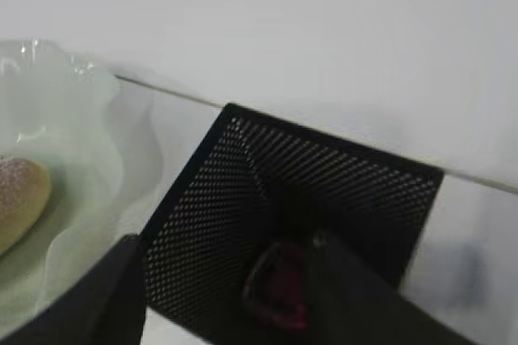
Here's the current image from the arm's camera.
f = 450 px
Query: Relative to where the hand is now, is the reddish sharpener at (280, 287) left or right? Use a full sentence.
Result: Horizontally, the reddish sharpener at (280, 287) is offset from the gripper to the right.
Query: wrist camera vertical offset from the gripper's centerline to the reddish sharpener at (280, 287)
In cm, please. Use a full sentence.
Result: According to the wrist camera, the reddish sharpener at (280, 287) sits relative to the claw's center line at 7.0 cm down.
Query: Would the gripper still be short of the reddish sharpener at (280, 287) after advancing 10 cm in the direction it points? (Y/N)
Result: N
